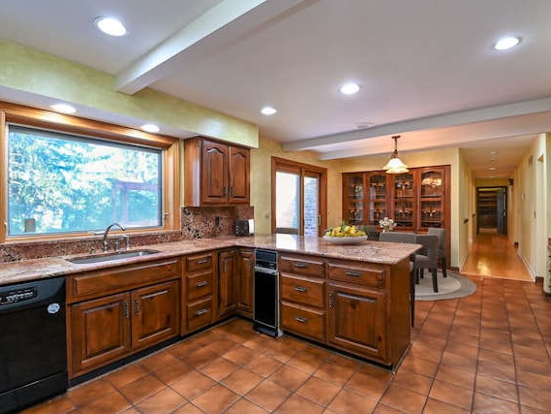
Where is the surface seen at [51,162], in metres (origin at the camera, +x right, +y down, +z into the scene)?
(-1.97, -0.39, 2.56)

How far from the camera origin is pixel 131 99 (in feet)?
8.45

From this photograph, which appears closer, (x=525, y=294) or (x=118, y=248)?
(x=118, y=248)

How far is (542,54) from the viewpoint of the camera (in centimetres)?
210

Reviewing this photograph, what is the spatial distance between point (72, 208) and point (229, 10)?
2.24 meters

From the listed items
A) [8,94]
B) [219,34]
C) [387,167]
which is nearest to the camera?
[219,34]

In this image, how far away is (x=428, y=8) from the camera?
1603 mm

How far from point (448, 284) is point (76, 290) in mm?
4726

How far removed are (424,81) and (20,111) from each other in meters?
3.30

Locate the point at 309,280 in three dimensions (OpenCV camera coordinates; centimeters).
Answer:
(29, 64, 252)

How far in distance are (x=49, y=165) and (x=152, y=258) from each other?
1253mm

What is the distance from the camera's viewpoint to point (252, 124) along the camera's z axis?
12.7ft

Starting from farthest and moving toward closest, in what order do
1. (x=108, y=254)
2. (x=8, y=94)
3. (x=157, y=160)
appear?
(x=157, y=160)
(x=108, y=254)
(x=8, y=94)

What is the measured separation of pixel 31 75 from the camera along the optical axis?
6.66 feet

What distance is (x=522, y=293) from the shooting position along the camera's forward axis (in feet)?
13.2

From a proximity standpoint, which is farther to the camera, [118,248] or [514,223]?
[514,223]

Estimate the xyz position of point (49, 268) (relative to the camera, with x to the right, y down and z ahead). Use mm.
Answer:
(-1547, 419, 1992)

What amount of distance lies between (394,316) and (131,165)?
2923 mm

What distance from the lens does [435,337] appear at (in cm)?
272

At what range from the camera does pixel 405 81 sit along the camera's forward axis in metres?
2.55

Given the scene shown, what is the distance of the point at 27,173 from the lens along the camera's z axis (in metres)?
2.42

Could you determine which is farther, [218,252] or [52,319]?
[218,252]

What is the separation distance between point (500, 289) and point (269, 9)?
480 centimetres
